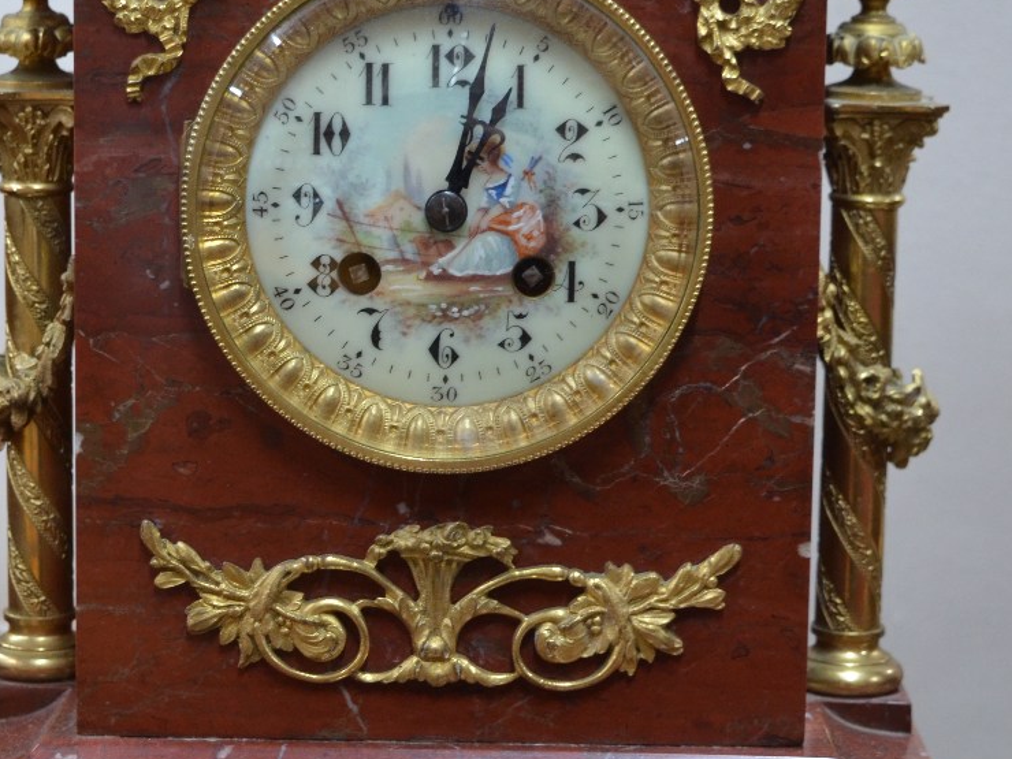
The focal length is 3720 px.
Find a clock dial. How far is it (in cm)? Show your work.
Position in the image: (445, 209)
Edge pixels: (185, 205), (710, 209)
Apparent span = √((710 - 185)² + (209 - 205)²) = 525 px
Actual span ≈ 12.6 cm
Depth = focal length · actual span / apparent span = 3720 · 12.6 / 525 = 89.3 cm
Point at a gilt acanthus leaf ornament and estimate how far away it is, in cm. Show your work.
Position in the image: (435, 610)
Edge pixels: (157, 584), (720, 606)
Apparent span = √((720 - 157)² + (606 - 584)²) = 563 px
Actual span ≈ 13.7 cm
Depth = focal length · actual span / apparent span = 3720 · 13.7 / 563 = 90.5 cm
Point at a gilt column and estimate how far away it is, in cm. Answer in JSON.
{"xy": [862, 316], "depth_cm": 92.3}
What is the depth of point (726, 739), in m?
0.913
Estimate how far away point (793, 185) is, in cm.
89.8
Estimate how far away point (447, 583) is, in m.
0.908
